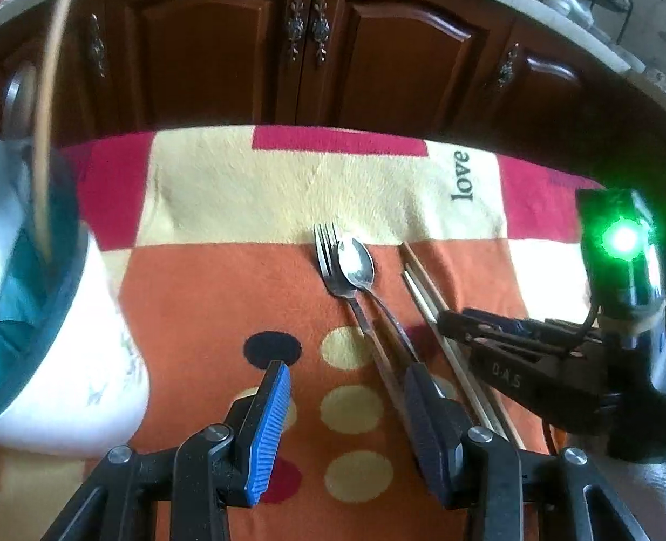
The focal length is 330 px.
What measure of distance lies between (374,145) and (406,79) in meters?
0.43

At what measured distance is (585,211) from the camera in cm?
11.0

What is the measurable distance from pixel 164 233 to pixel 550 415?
28.7cm

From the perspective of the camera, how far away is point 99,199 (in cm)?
24.2

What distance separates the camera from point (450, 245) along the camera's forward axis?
27.9cm

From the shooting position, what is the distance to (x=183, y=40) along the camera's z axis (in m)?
0.47

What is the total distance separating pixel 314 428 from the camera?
179mm

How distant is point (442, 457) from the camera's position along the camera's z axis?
69 mm

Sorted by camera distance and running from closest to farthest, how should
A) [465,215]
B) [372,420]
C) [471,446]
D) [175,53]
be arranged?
1. [471,446]
2. [372,420]
3. [465,215]
4. [175,53]

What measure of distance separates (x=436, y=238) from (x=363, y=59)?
47.2 centimetres

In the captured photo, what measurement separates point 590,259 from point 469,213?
0.19 meters

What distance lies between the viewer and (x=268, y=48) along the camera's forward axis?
1.691 feet

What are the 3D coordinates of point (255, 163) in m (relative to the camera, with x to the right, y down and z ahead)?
(-0.066, -0.091, 0.267)

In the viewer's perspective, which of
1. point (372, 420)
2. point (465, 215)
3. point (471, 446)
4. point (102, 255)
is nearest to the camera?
point (471, 446)

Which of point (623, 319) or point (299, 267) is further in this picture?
point (299, 267)

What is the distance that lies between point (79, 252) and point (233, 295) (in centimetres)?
14.1

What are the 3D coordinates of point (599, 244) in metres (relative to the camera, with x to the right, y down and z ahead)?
(0.110, -0.013, 0.105)

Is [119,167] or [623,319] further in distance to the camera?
[119,167]

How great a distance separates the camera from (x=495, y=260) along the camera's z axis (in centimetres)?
28.2

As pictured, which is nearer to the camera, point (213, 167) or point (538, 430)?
point (538, 430)

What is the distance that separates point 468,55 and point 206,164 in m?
0.59

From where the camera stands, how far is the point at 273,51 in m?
0.52

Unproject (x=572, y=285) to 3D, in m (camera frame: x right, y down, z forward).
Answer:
(0.251, 0.012, 0.284)
